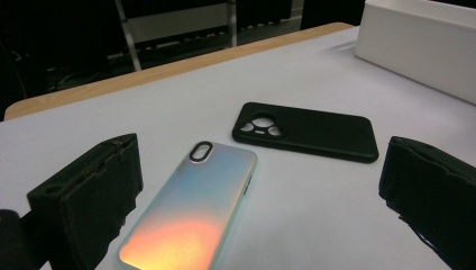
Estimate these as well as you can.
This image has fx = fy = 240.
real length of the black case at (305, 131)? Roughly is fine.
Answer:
I'd say 16 cm.
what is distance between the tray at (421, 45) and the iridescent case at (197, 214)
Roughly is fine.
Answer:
40 cm or so.
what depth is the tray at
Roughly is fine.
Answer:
Maybe 36 cm.
